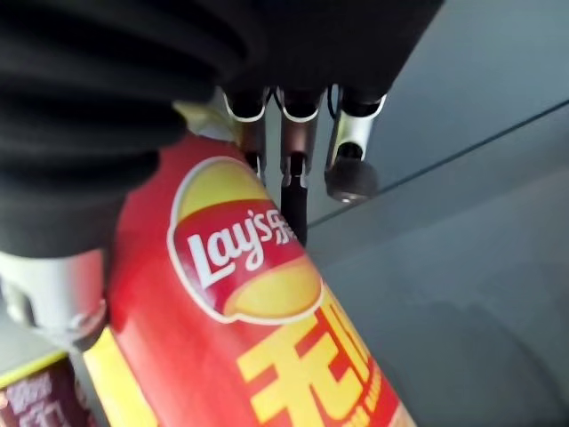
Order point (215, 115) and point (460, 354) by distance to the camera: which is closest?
point (215, 115)

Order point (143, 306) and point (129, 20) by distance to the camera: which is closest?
point (129, 20)

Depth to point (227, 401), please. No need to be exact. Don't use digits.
seven centimetres

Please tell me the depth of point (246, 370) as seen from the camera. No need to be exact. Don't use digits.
seven centimetres

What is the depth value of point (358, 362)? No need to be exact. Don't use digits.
eight centimetres

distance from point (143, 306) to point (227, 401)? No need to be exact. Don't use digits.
three centimetres

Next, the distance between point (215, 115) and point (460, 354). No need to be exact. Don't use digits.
twenty-seven centimetres

